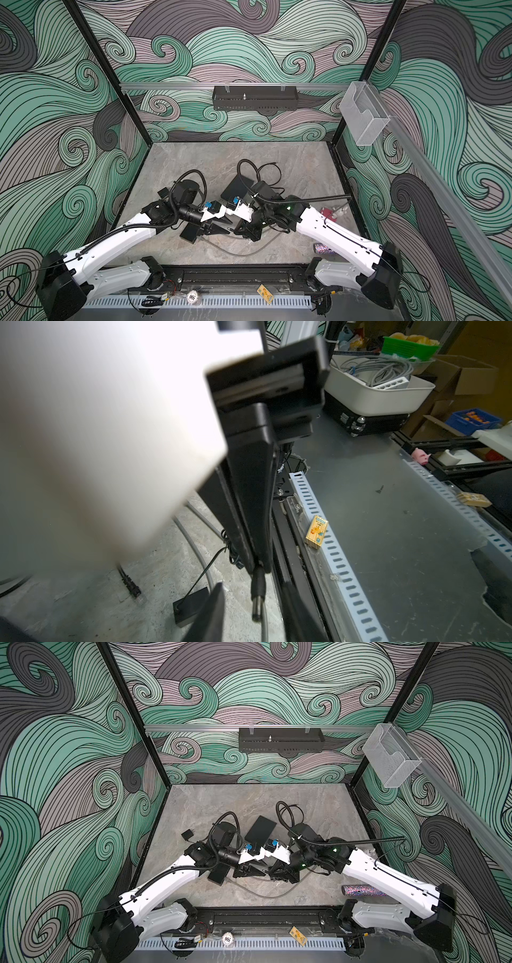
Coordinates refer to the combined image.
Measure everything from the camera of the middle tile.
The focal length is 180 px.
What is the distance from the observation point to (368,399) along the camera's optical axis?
515mm

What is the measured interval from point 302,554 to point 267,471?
0.297 metres

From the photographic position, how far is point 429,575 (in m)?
0.326

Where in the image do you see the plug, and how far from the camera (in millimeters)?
[258, 595], 94 millimeters

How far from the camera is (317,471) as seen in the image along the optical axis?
1.591ft

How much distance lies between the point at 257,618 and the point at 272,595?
229mm

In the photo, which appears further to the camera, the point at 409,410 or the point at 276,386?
the point at 409,410

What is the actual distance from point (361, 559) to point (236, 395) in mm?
372

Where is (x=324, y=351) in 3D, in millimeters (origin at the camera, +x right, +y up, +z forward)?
(28, 48, 70)

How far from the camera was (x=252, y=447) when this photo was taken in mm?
77

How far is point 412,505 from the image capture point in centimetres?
43.4

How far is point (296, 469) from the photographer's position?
485mm

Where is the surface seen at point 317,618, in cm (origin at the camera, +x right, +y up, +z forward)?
(10.0, -18.8, 27.4)

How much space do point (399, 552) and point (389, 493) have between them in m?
0.160

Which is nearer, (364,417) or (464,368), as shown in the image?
(364,417)

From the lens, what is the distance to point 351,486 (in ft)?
1.496

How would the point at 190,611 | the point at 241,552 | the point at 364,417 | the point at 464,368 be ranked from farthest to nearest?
1. the point at 464,368
2. the point at 364,417
3. the point at 190,611
4. the point at 241,552

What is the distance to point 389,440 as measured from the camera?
2.002ft
